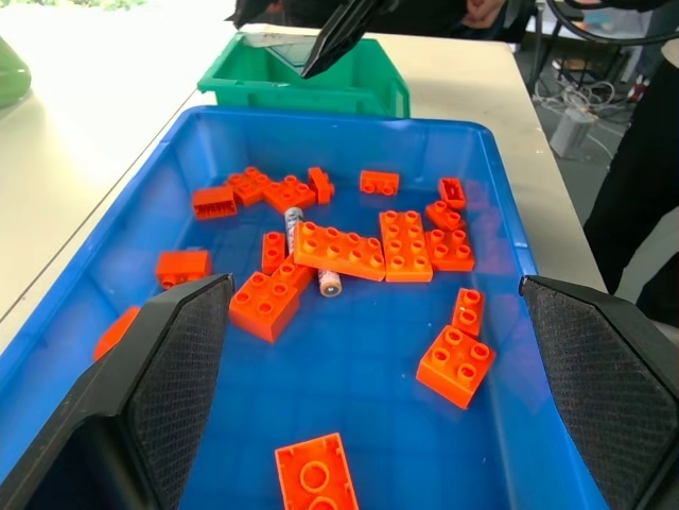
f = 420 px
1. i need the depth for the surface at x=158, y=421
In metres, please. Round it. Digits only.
0.06
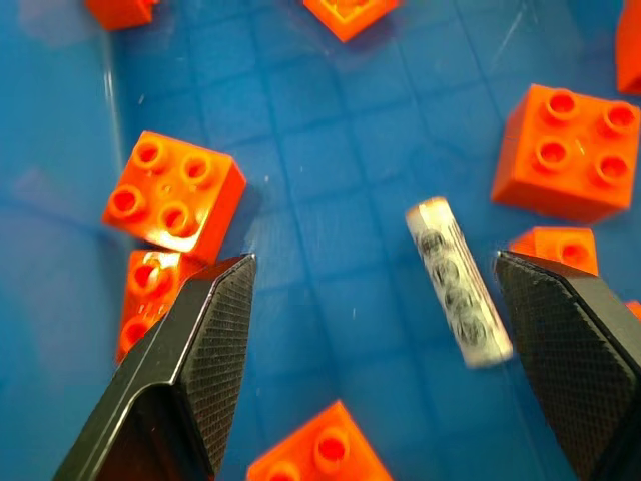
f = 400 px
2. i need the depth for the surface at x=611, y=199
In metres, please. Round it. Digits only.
0.11
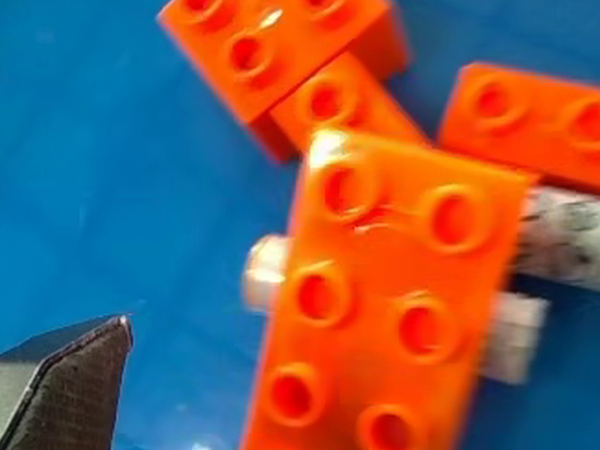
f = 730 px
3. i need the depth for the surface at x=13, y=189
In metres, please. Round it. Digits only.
0.16
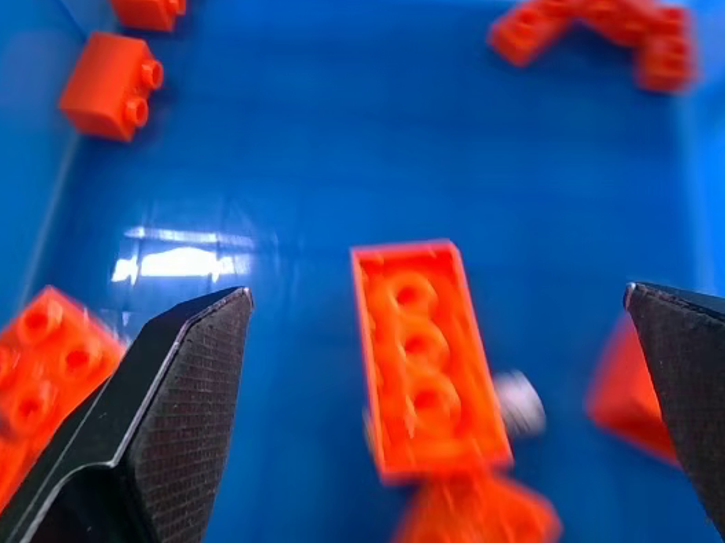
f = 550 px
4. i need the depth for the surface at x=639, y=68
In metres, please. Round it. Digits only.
0.21
